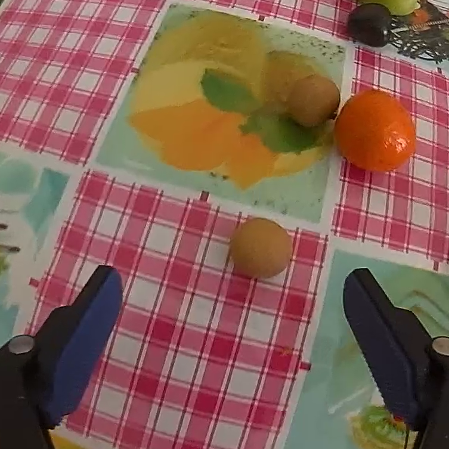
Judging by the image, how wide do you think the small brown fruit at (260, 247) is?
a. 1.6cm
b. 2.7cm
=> b
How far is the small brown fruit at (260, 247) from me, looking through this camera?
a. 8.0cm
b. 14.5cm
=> b
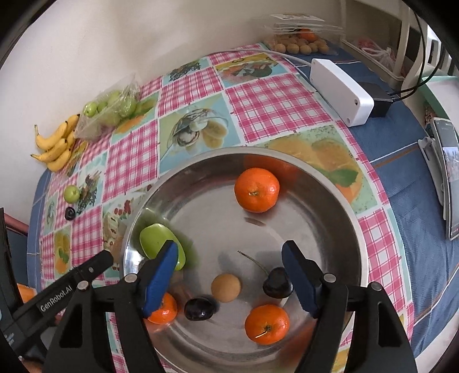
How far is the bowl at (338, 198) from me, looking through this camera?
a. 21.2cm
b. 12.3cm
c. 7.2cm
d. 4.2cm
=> b
